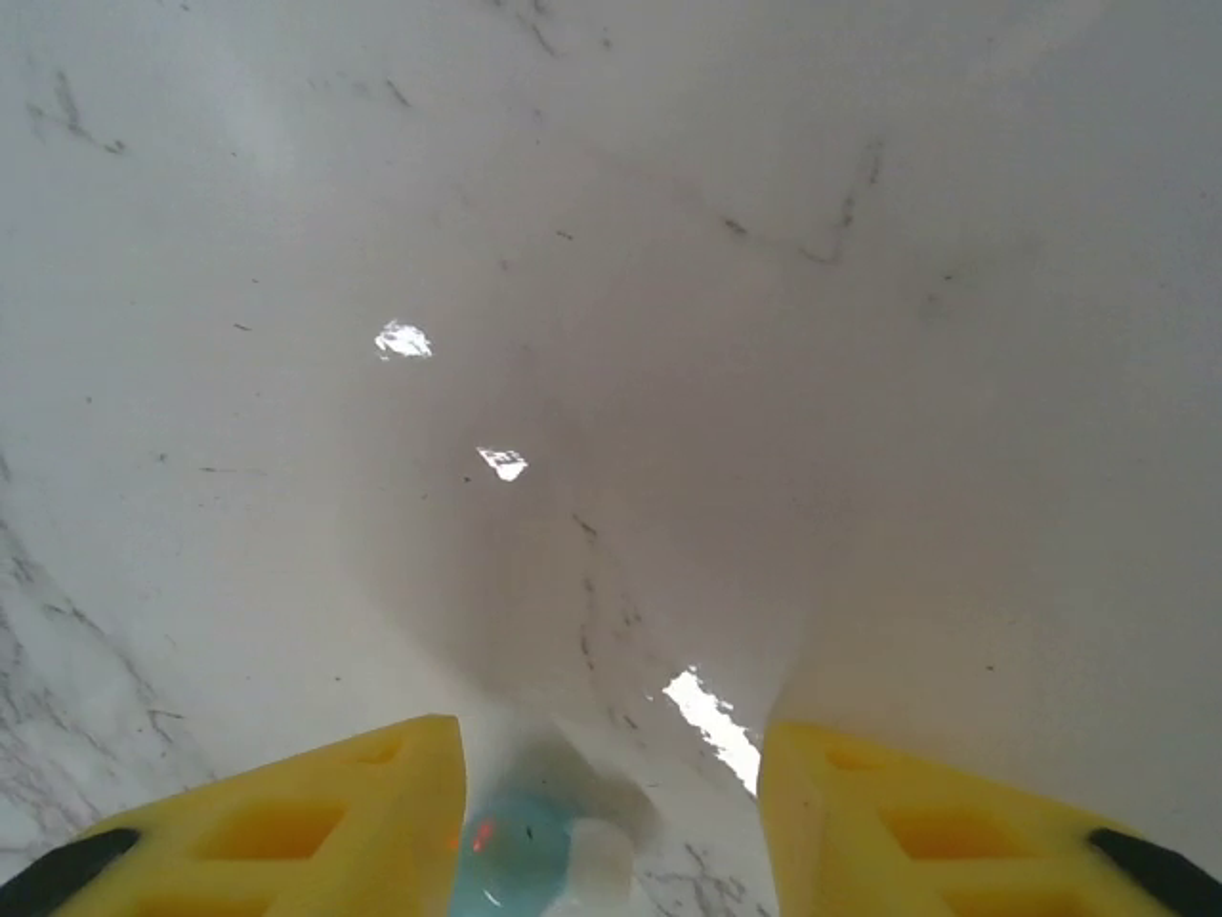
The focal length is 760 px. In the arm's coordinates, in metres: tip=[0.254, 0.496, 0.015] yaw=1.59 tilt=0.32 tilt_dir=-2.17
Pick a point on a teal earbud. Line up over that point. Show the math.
Teal earbud: pixel (512, 862)
Where the gripper would land: (623, 728)
Gap right in the image ≈ -0.012 m
Gap up in the image ≈ -0.015 m
Image right, in the arm's axes = (cos(yaw), sin(yaw)) = (cos(1.59), sin(1.59)) = (-0.019, 1.000)
Image up, in the arm's axes = (-sin(yaw), cos(yaw)) = (-1.000, -0.019)
Move = gap right · image right + gap up · image up = -0.012 · (-0.019, 1.000) + (-0.015) · (-1.000, -0.019) = (0.015, -0.012) m
Goal = tip + move = (0.254, 0.496) + (0.015, -0.012) = (0.269, 0.484) m
Length of the move = √(0.015² + (-0.012)²) = 0.019 m
Lined up before the move (within 0.02 m)? 0.019 < 0.02, so yes
